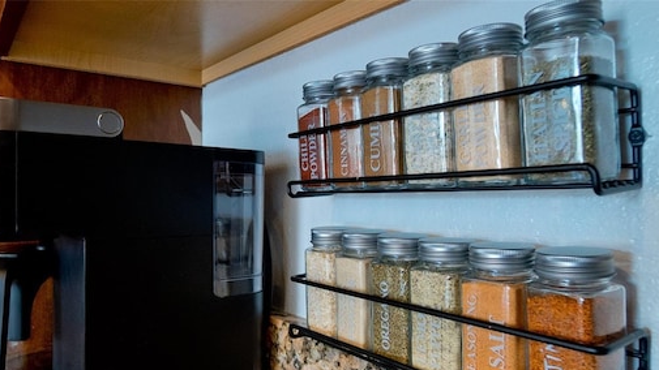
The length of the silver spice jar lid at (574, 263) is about 0.046 metres.
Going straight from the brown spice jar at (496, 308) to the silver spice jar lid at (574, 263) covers 0.057 metres.
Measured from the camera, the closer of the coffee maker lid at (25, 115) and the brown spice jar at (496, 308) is the brown spice jar.
